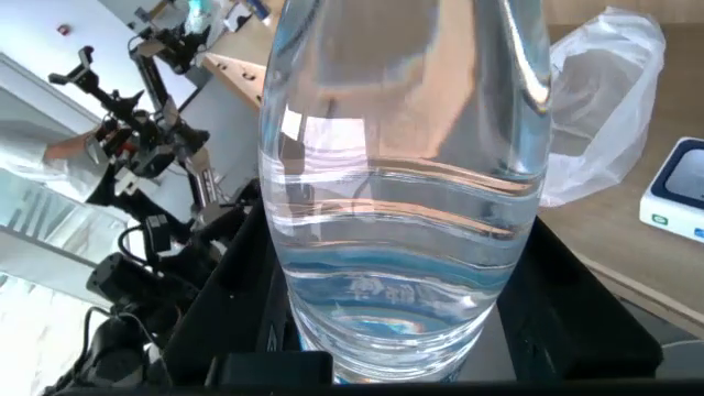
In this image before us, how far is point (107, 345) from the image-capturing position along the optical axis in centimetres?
48.8

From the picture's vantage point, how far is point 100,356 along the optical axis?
0.48 m

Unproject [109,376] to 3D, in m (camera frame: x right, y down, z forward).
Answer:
(-0.327, 0.245, 0.487)

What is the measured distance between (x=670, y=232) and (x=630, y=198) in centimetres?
7.1

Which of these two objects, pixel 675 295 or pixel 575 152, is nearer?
pixel 675 295

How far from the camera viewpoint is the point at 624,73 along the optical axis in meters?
0.59

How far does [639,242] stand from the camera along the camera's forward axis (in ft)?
1.65

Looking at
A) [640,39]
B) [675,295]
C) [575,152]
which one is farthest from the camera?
[575,152]

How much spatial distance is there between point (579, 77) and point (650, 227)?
0.982ft

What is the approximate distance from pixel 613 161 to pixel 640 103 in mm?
85

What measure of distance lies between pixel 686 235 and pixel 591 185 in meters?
0.13

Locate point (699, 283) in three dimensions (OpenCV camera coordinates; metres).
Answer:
(0.432, 0.107, 0.443)

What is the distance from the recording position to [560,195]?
57.4cm

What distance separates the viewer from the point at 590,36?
586 millimetres

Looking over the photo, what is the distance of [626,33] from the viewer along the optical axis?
1.769 feet

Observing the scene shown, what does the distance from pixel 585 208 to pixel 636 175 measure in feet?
0.28

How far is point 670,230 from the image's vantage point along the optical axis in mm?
474

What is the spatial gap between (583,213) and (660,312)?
16.2cm

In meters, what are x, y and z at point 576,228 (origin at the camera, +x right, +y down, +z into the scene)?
(0.356, 0.049, 0.561)

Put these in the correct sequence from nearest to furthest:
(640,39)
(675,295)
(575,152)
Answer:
(675,295) < (640,39) < (575,152)

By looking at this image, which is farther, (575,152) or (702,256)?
(575,152)

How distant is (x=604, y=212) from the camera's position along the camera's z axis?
1.801 ft
